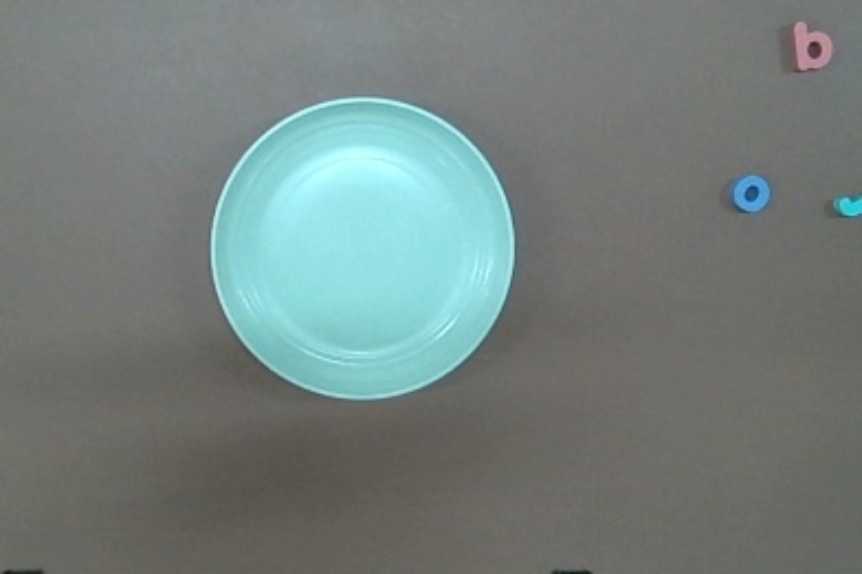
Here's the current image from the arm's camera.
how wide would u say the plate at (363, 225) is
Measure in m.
0.196 m
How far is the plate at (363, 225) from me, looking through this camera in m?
0.573 m
